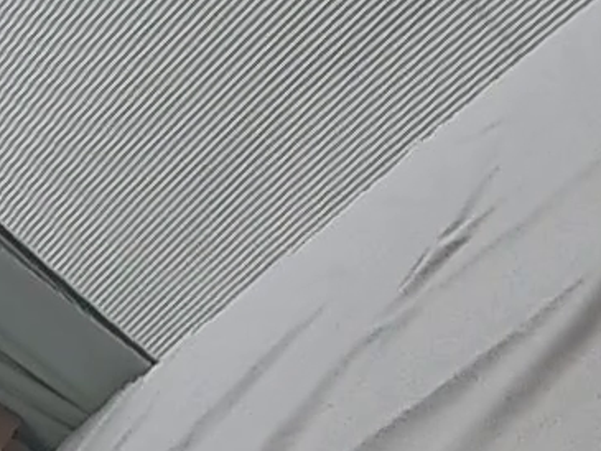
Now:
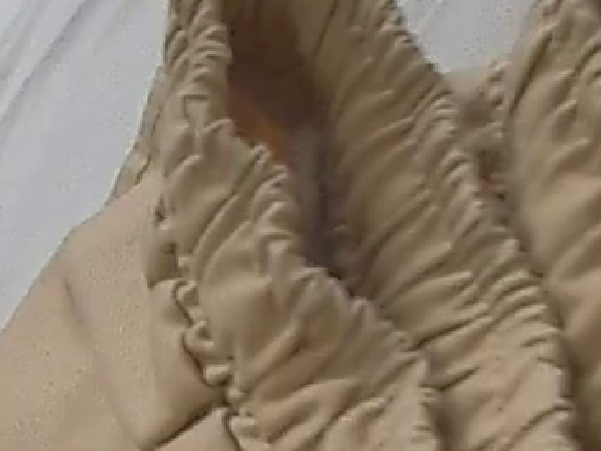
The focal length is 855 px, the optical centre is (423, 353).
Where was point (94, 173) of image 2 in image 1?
out of view
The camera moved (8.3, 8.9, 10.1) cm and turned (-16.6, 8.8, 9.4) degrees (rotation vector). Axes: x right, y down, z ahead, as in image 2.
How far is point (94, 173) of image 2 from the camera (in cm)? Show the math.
In image 1: out of view, so can't triangulate
Depth by eye: about 31.9 cm
